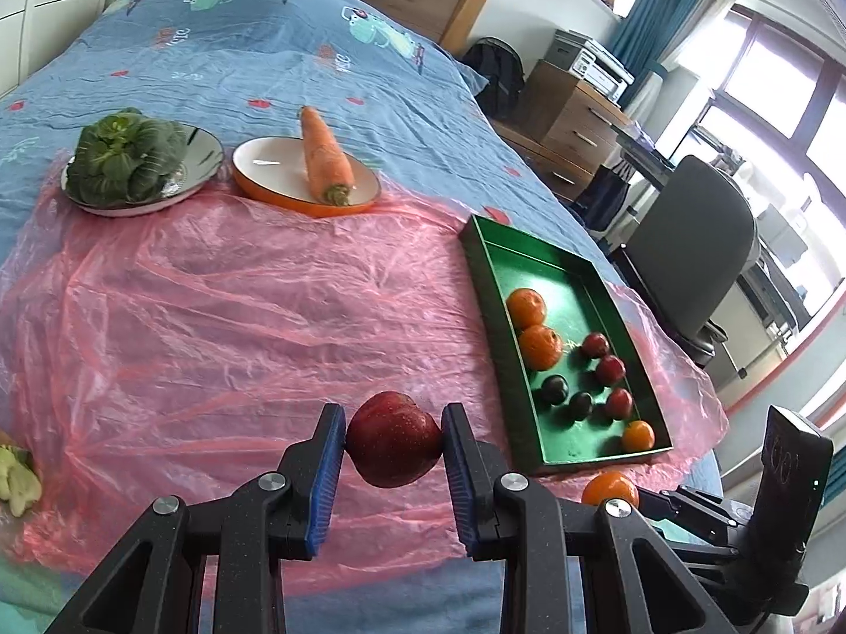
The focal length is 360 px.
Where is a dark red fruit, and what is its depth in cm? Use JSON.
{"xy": [392, 438], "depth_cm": 10.5}
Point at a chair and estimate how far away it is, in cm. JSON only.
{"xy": [691, 254], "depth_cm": 73.3}
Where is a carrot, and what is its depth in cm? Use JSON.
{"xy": [324, 160], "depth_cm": 34.8}
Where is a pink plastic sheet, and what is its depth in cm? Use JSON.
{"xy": [225, 325], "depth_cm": 23.0}
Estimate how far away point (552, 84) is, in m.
1.362
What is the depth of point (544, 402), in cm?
29.8
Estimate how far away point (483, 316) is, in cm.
33.7
